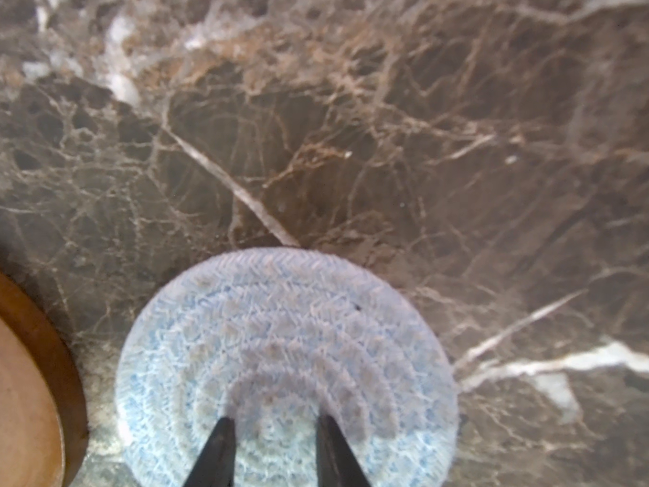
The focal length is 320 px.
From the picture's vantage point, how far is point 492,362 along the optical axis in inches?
4.00

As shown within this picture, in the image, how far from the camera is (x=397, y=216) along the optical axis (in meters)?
0.090

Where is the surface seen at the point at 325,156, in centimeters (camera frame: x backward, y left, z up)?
(-8.6, 0.0, 2.1)

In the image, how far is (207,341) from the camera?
88 millimetres

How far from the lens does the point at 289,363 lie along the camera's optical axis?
9.0cm

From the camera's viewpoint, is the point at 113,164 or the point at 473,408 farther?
the point at 473,408

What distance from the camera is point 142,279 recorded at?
8.9 cm

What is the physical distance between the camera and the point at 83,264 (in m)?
0.087

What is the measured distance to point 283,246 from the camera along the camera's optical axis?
90 millimetres

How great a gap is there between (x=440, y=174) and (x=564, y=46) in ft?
0.119

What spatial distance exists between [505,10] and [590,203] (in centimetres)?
4.9

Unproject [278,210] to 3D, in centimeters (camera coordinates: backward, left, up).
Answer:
(-8.8, 1.3, 0.8)

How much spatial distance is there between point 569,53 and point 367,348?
0.266 feet

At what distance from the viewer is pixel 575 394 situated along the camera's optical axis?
0.346 ft

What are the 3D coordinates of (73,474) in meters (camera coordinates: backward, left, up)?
(-0.098, 0.087, -0.075)

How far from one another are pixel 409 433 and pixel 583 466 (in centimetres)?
5.8

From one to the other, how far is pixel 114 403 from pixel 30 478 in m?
0.042

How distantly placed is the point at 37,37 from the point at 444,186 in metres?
0.112

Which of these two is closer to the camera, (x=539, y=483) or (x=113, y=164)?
(x=113, y=164)

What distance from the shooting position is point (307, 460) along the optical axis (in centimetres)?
9.8

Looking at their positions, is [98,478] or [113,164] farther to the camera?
[98,478]
